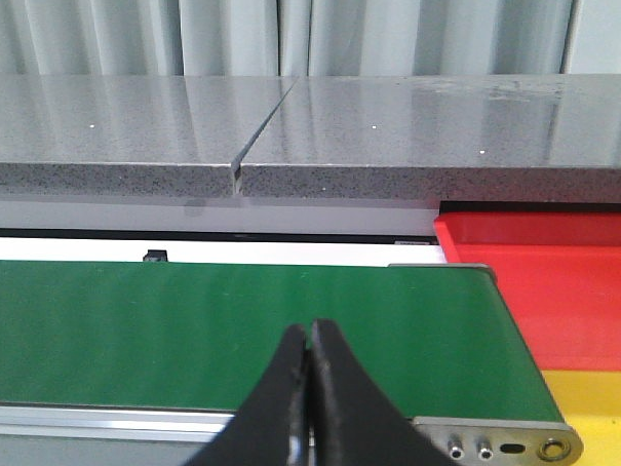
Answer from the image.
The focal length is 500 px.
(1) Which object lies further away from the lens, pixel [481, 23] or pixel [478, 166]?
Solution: Looks like pixel [481, 23].
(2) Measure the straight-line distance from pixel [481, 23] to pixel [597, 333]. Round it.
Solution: Roughly 32 inches.
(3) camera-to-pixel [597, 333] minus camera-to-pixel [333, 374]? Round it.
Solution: Pixel [597, 333] is 13 inches farther back.
